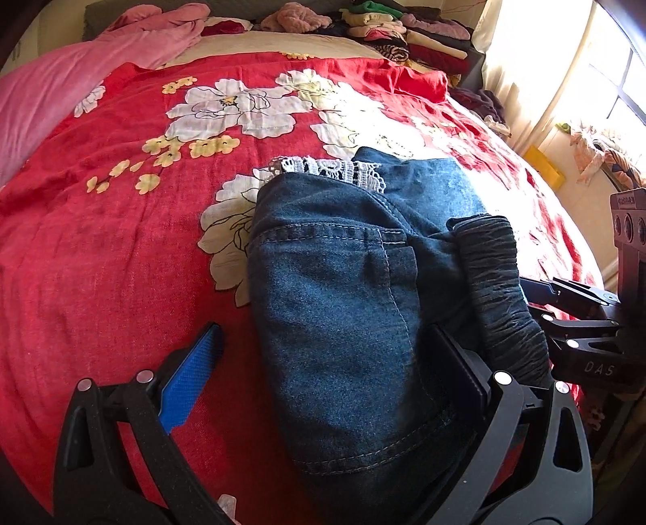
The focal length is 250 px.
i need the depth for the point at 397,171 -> Around 0.154 m.
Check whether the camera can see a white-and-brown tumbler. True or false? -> False
